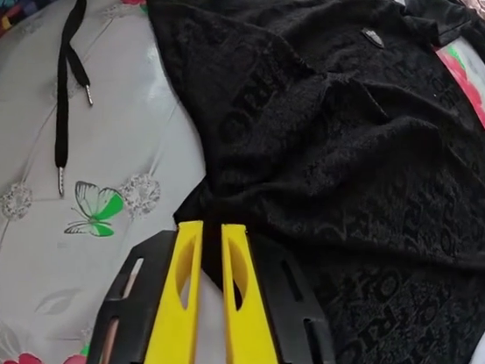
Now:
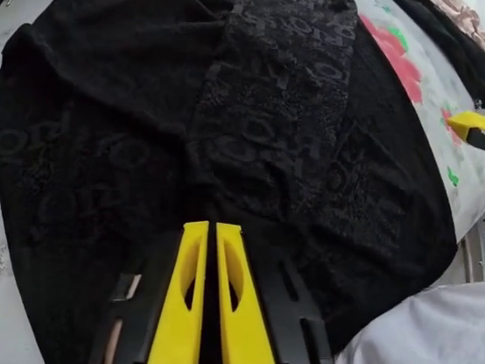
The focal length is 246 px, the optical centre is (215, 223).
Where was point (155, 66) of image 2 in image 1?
[390, 200]
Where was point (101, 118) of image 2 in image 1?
[375, 276]
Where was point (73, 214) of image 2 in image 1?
[377, 362]
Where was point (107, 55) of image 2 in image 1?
[349, 198]
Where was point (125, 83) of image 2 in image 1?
[378, 229]
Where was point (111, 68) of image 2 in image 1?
[360, 215]
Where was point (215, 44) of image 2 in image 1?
[410, 153]
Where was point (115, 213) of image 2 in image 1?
[401, 343]
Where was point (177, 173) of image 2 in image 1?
[425, 293]
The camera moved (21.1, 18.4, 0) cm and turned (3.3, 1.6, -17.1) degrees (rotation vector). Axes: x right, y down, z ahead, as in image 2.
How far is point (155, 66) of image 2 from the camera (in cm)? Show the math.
In image 1: (390, 200)
Lens distortion: too large to triangulate
Depth by eye ≈ 19.9 cm
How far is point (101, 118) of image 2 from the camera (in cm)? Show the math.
In image 1: (375, 276)
Lens distortion: too large to triangulate
Depth by eye ≈ 18.6 cm
